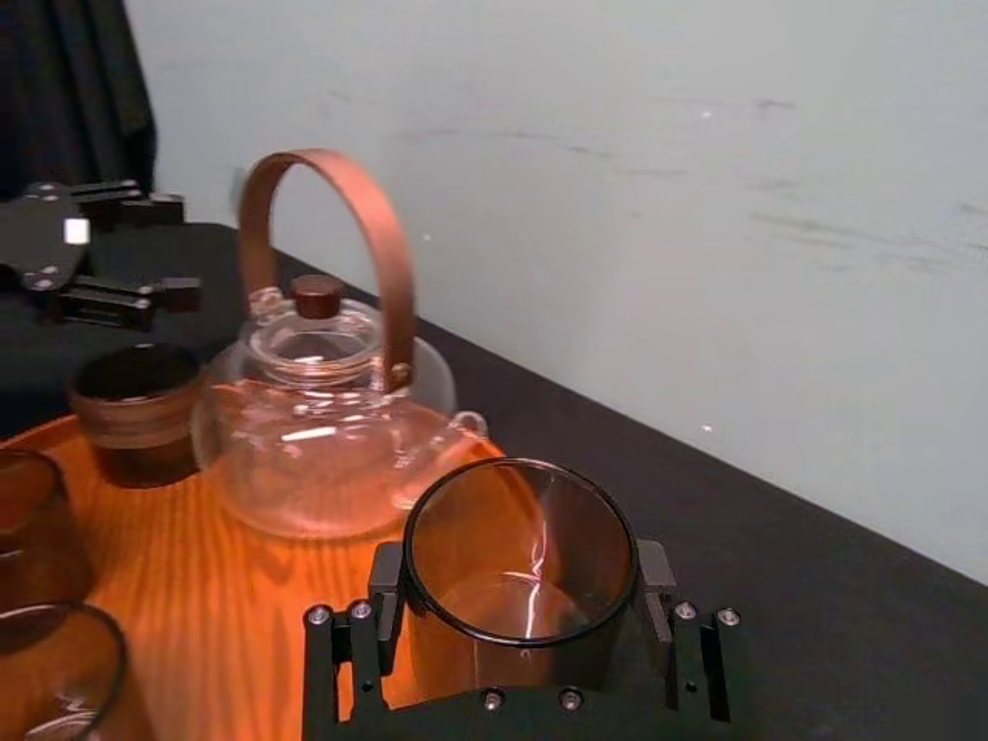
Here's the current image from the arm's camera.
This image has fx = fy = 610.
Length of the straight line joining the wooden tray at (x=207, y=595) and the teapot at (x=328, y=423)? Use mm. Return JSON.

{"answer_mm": 97}

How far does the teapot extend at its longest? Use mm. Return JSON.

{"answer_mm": 186}

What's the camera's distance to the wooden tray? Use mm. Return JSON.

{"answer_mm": 283}

